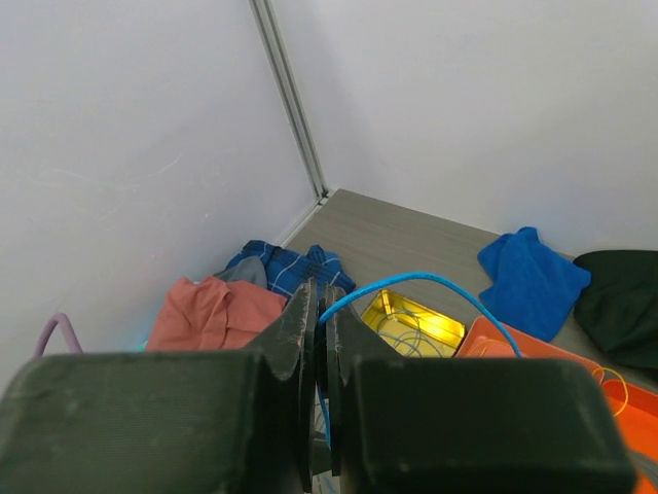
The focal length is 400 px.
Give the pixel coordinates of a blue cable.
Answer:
[413, 276]

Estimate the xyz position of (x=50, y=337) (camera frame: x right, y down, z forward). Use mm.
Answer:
(-466, 151, 664)

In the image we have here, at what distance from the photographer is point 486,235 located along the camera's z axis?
82.5cm

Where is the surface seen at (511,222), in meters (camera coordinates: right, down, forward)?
(0.352, -0.046, 0.781)

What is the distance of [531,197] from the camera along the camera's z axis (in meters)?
0.711

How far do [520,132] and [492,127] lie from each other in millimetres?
45

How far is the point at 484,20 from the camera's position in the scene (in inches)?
21.90

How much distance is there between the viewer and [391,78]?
71.5cm

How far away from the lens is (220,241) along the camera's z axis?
87.4cm

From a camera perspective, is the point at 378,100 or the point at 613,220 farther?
the point at 378,100

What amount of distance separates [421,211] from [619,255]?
0.387 meters

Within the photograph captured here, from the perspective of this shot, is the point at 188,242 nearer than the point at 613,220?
No

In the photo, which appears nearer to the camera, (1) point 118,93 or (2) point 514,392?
(2) point 514,392

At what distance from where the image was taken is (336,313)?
110 mm

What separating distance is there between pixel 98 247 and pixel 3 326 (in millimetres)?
172

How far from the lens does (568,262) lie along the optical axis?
2.266ft

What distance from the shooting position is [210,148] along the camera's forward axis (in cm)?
77.9

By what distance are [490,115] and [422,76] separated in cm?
13.2
